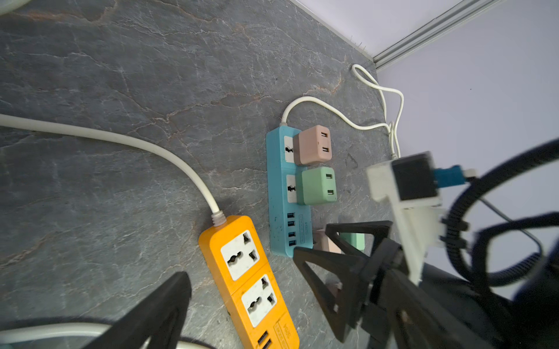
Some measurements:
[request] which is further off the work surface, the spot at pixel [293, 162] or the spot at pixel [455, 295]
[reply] The spot at pixel [455, 295]
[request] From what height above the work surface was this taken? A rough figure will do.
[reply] About 22 cm
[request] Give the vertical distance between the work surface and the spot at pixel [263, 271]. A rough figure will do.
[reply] About 3 cm
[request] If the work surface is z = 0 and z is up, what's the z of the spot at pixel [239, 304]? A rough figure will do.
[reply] About 3 cm
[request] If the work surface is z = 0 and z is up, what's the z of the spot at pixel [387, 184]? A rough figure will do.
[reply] About 15 cm
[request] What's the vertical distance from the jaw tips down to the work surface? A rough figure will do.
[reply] About 14 cm
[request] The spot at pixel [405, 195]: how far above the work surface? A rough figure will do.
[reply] About 16 cm
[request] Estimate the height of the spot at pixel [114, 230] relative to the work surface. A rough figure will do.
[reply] About 0 cm
